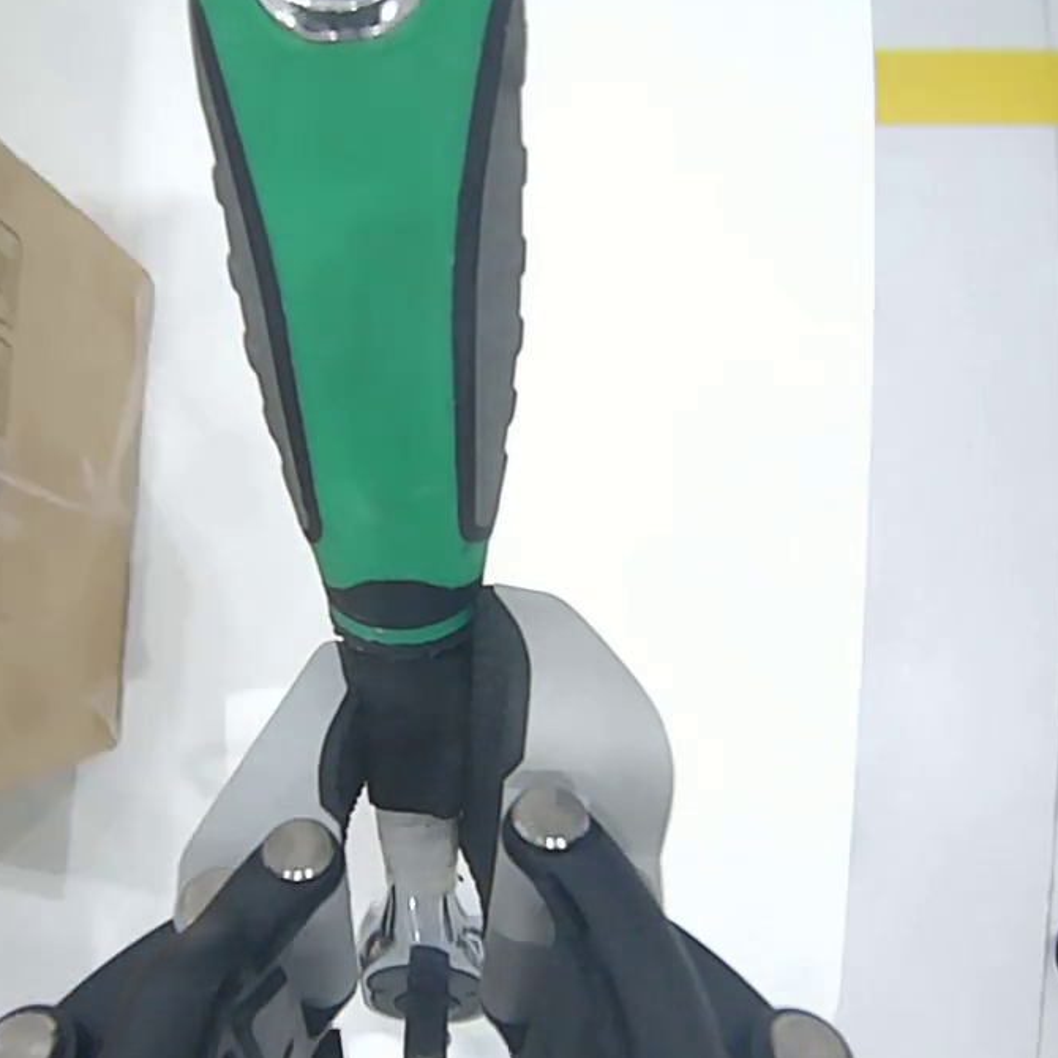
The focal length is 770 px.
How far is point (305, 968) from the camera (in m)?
0.084
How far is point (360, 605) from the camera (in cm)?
9.6
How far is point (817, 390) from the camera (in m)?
0.351
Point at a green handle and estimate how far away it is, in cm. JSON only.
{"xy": [368, 141], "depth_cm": 6.0}
